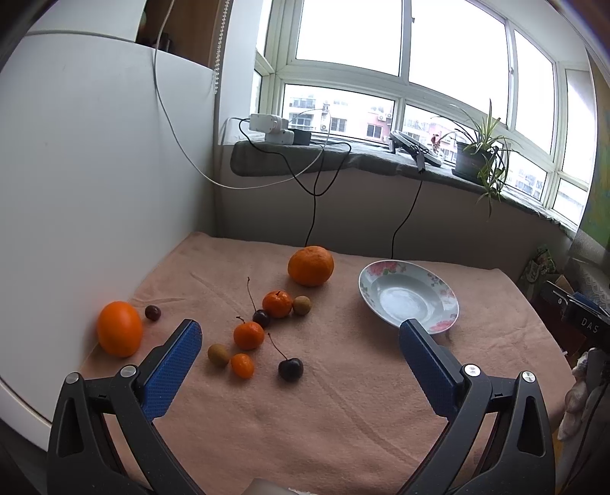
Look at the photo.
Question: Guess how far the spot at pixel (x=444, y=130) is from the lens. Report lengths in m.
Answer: Around 1.078 meters.

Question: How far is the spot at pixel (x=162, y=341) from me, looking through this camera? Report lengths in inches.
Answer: Around 9.8 inches.

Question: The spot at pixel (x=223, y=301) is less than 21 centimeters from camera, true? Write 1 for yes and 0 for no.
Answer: 0

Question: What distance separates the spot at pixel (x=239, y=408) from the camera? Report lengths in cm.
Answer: Around 19.3 centimeters.

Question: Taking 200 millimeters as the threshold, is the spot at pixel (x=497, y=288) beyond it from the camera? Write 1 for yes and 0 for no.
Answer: 1

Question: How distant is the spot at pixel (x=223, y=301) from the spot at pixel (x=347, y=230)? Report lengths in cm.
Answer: Around 38.0 centimeters.

